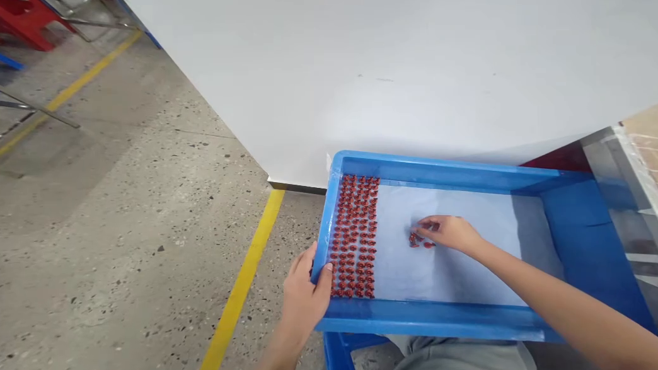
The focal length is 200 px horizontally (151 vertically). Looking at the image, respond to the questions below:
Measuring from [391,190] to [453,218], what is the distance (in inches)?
6.88

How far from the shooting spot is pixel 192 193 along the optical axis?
3.682 feet

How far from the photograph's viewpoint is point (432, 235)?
0.385 meters

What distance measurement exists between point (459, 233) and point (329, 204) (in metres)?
0.257

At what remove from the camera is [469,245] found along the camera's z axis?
32.3 cm

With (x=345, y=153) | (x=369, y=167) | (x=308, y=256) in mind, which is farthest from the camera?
(x=369, y=167)

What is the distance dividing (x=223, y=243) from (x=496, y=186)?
1153 mm

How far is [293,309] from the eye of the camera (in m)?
0.266

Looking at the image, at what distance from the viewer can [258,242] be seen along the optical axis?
3.171ft

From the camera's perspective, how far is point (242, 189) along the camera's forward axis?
110.2 centimetres

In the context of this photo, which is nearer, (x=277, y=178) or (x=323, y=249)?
(x=323, y=249)

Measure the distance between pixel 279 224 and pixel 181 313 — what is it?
65.7 cm

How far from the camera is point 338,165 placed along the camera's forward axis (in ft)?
1.355

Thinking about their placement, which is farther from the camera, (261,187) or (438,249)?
(261,187)

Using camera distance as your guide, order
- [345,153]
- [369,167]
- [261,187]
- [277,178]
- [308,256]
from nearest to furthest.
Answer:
[308,256] → [345,153] → [369,167] → [277,178] → [261,187]

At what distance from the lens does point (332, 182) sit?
0.396 m

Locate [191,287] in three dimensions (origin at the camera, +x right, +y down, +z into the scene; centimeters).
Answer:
(-63.4, 63.0, 93.7)

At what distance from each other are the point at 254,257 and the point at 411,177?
2.823 feet

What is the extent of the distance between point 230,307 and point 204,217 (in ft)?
1.866

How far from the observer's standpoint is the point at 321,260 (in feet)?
1.077

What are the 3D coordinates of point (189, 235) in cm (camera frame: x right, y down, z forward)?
(-69.0, 33.6, 103.7)

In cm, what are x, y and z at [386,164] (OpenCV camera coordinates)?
(14.1, -6.6, 47.9)
